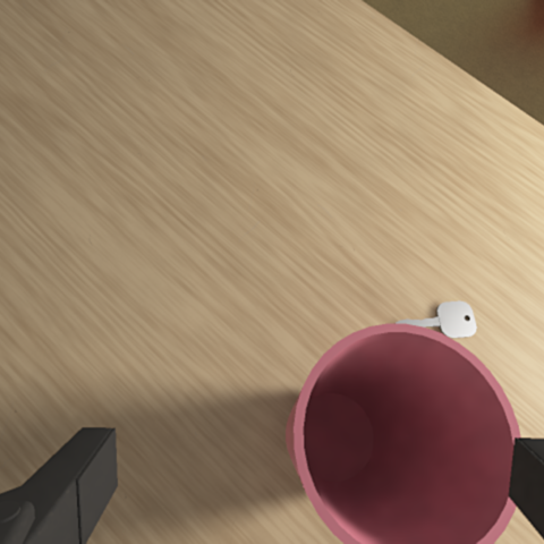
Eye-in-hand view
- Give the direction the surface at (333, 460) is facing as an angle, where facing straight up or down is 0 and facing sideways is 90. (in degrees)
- 0°
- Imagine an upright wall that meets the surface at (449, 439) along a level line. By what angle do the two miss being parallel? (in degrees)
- 6°
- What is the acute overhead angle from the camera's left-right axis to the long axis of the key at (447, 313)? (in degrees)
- 6°
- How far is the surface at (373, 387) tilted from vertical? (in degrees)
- 6°
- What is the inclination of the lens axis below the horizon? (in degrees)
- 69°
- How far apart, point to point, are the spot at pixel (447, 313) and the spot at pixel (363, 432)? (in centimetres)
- 9.1 cm
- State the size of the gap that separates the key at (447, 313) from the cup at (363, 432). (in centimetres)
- 5.0 cm
